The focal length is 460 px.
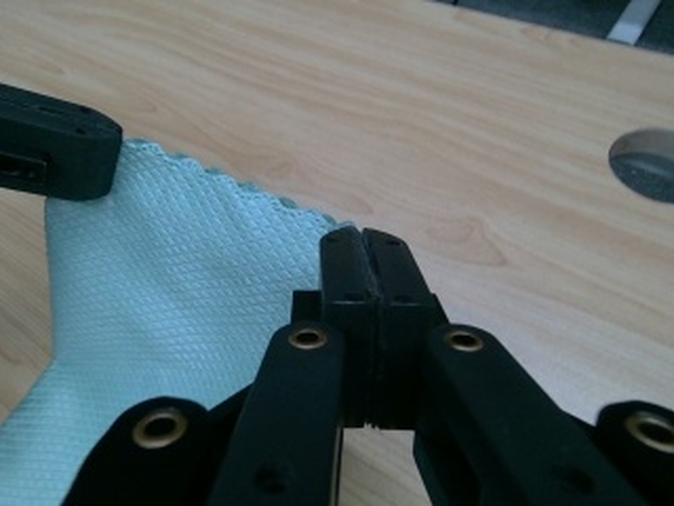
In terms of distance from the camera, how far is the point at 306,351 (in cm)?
6.6

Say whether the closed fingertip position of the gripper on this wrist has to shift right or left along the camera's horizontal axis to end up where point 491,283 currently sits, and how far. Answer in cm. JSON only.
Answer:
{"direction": "right", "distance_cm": 6.3}

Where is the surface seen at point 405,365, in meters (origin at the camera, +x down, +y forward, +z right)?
(0.019, 0.077, 0.011)

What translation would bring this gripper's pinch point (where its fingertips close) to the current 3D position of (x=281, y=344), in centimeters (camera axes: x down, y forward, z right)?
(0.7, -4.5, -1.3)

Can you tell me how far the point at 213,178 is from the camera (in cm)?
13.9

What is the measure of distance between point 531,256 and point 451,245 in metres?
0.035

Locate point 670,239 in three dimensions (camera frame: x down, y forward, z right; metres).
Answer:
(-0.006, 0.206, 0.148)

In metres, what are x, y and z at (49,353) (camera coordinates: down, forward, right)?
(0.046, 0.206, -0.133)

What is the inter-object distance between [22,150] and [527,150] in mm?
222

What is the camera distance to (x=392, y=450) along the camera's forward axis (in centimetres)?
17.1

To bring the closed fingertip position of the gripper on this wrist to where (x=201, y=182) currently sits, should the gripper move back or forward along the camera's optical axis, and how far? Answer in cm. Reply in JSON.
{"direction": "forward", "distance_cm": 2.6}

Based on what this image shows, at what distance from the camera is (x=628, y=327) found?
0.187m

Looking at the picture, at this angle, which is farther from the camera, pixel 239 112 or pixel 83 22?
pixel 83 22

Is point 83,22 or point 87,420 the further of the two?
point 83,22

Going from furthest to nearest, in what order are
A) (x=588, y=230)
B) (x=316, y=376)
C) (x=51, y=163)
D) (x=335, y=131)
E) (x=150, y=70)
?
(x=150, y=70), (x=335, y=131), (x=588, y=230), (x=51, y=163), (x=316, y=376)

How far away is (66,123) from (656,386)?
220mm

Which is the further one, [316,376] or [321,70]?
[321,70]

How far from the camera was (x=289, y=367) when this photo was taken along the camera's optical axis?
6.3cm

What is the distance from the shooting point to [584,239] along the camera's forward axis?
0.211 meters

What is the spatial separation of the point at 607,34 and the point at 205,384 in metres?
1.410

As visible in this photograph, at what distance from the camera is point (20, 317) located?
219 millimetres

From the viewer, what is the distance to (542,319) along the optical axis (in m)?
0.192

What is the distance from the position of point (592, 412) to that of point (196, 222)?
0.514ft

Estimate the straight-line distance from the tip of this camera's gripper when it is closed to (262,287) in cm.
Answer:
2.9

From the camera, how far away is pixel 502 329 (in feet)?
0.628

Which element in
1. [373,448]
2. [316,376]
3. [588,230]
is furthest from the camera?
[588,230]

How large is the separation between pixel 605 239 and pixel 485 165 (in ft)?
0.217
